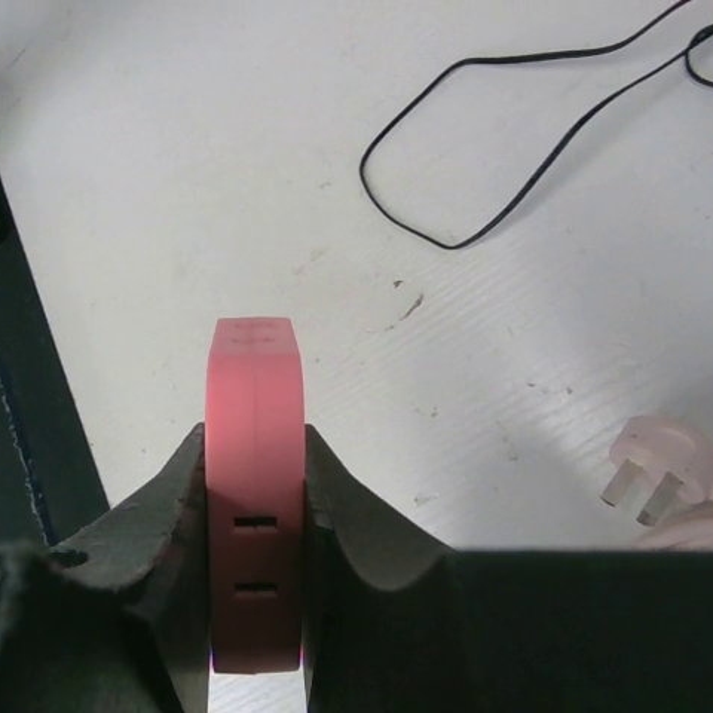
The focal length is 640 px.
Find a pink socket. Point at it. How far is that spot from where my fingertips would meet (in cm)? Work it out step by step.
Where the fingertips would meet: at (258, 439), depth ≈ 14.9 cm
Pink socket: at (256, 422), depth ≈ 11.3 cm
Ahead = object depth - fingertip depth = 11.3 - 14.9 = -3.6 cm
Right of the fingertips ≈ 0.0 cm
Down from the fingertips ≈ -0.7 cm
Distance = √(ahead² + right² + down²) = √((-3.6)² + 0.0² + (-0.7)²) = 3.7 cm
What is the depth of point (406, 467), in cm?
32.3
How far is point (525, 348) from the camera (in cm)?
30.2
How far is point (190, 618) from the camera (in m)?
0.092
